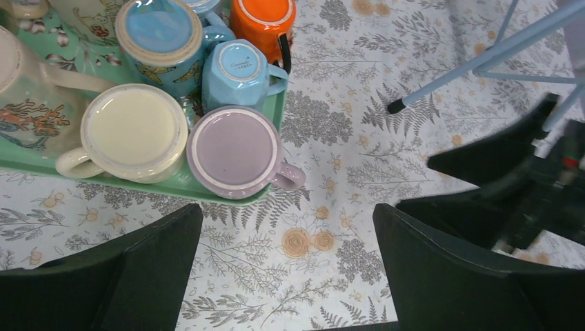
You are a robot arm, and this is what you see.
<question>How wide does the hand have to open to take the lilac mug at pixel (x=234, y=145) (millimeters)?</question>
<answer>Around 98 mm.</answer>
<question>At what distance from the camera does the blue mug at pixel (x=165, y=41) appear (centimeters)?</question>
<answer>Around 29.6 cm.</answer>
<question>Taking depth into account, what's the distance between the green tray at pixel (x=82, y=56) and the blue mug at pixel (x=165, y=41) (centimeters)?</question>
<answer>Around 16.9 cm.</answer>
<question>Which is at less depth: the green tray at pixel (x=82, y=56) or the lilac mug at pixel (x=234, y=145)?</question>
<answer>The lilac mug.</answer>
